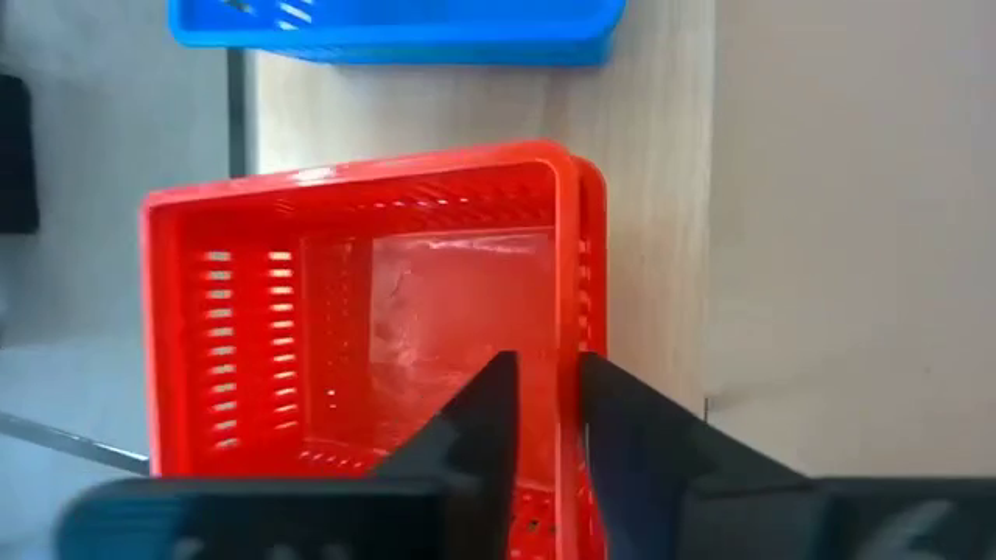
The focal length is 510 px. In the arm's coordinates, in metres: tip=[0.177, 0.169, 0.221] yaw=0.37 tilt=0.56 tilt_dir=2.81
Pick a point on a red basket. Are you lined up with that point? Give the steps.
Red basket: at (347, 279)
Spot straight below the gripper: (629, 337)
Gap right in the picture ≈ -0.107 m
Gap up in the picture ≈ 0.021 m
Picture right, in the arm's axes = (cos(yaw), sin(yaw)) = (cos(0.37), sin(0.37)) = (0.932, 0.362)
Picture up, in the arm's axes = (-sin(yaw), cos(yaw)) = (-0.362, 0.932)
Move = gap right × picture right + gap up × picture up = -0.107 × (0.932, 0.362) + 0.021 × (-0.362, 0.932) = (-0.107, -0.019) m
Target = tip + move = (0.177, 0.169) + (-0.107, -0.019) = (0.070, 0.150) m
Length of the move = √((-0.107)² + (-0.019)²) = 0.109 m
Lined up (within 0.02 m)? 0.109 ≥ 0.02, so no
